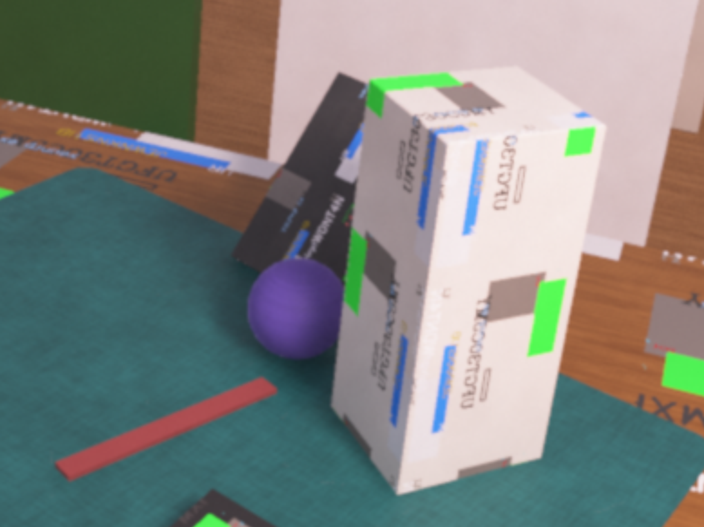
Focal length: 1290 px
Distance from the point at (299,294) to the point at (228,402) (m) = 0.08 m
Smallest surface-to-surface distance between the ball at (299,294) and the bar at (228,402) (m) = 0.02 m
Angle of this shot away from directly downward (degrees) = 61 deg
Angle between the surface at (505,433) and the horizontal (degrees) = 90 deg
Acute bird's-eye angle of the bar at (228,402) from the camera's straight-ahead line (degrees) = 45 deg
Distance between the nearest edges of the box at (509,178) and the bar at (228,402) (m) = 0.04 m
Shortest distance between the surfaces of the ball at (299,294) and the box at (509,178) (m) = 0.03 m
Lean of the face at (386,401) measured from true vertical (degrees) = 0 deg
